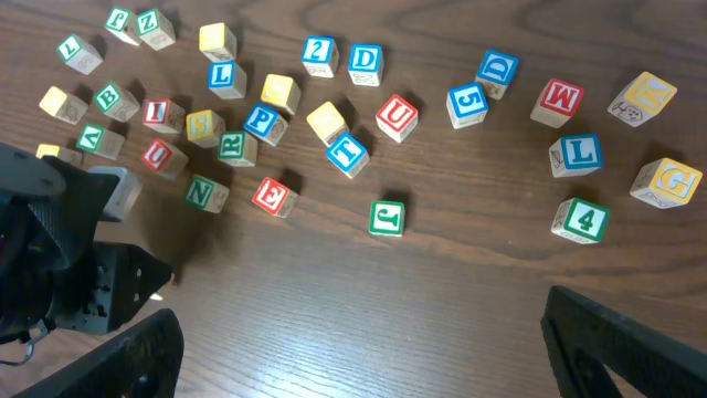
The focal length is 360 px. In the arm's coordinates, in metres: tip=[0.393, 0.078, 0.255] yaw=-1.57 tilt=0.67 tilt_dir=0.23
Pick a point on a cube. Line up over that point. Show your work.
Cube: pixel (580, 221)
Where the gripper would land: (397, 293)
Gap right in the image ≈ 0.156 m
Gap up in the image ≈ 0.062 m
Image right, in the arm's axes = (cos(yaw), sin(yaw)) = (cos(-1.57), sin(-1.57)) = (0.001, -1.000)
Image up, in the arm's axes = (-sin(yaw), cos(yaw)) = (1.000, 0.001)
Move = gap right × image right + gap up × image up = 0.156 × (0.001, -1.000) + 0.062 × (1.000, 0.001) = (0.062, -0.156) m
Target = tip + move = (0.393, 0.078) + (0.062, -0.156) = (0.455, -0.078) m
Length of the move = √(0.062² + (-0.156)²) = 0.168 m
Lined up before the move (within 0.02 m)? 0.168 ≥ 0.02, so no
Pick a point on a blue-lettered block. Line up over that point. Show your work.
Blue-lettered block: pixel (266, 125)
Where the gripper would land: (397, 293)
Gap right in the image ≈ -0.129 m
Gap up in the image ≈ 0.166 m
Image right, in the arm's axes = (cos(yaw), sin(yaw)) = (cos(-1.57), sin(-1.57)) = (0.001, -1.000)
Image up, in the arm's axes = (-sin(yaw), cos(yaw)) = (1.000, 0.001)
Move = gap right × image right + gap up × image up = -0.129 × (0.001, -1.000) + 0.166 × (1.000, 0.001) = (0.166, 0.129) m
Target = tip + move = (0.393, 0.078) + (0.166, 0.129) = (0.559, 0.207) m
Length of the move = √(0.166² + 0.129²) = 0.210 m
Lined up before the move (within 0.02 m)? 0.210 ≥ 0.02, so no
